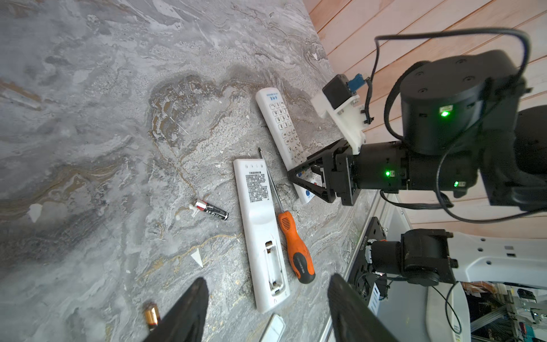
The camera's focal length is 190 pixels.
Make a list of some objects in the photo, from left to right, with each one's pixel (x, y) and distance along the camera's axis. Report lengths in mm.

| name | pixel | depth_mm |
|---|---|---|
| copper battery | [151, 314] | 169 |
| copper battery | [213, 210] | 224 |
| white remote control | [269, 278] | 239 |
| white remote control | [273, 109] | 314 |
| orange screwdriver | [300, 260] | 273 |

